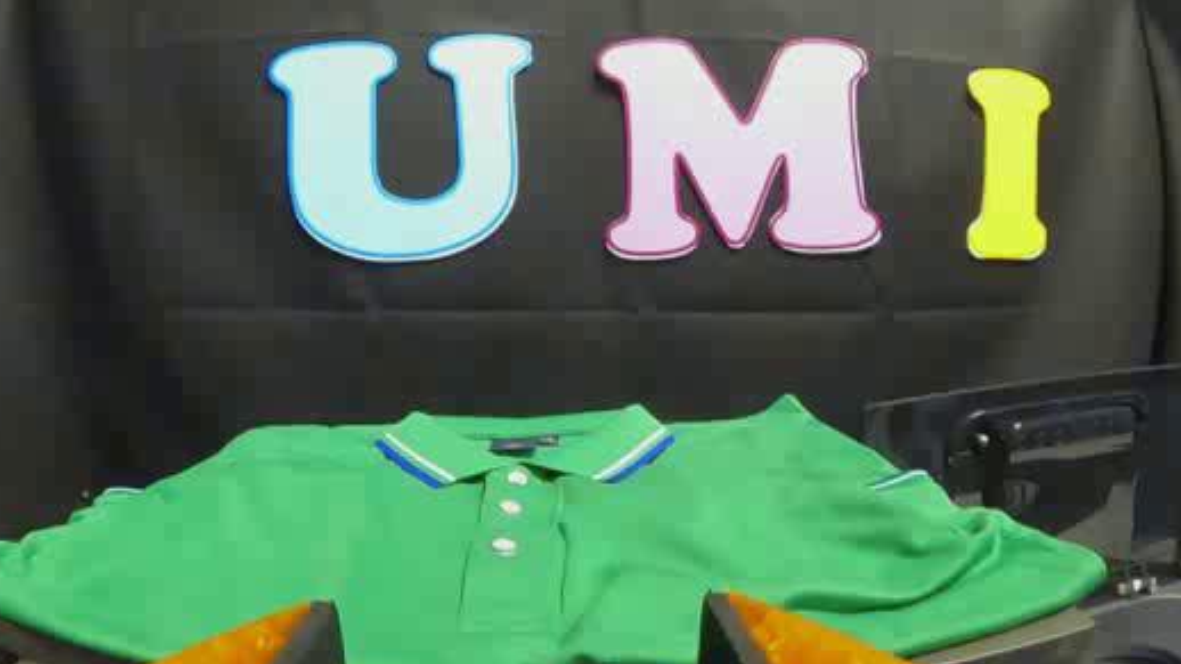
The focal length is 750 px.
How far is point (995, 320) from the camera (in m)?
0.93
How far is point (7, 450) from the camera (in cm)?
84.4
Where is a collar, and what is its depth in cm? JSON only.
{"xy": [616, 441], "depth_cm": 38.7}
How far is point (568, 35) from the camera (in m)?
0.90
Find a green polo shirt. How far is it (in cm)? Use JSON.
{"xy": [516, 548], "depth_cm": 26.9}
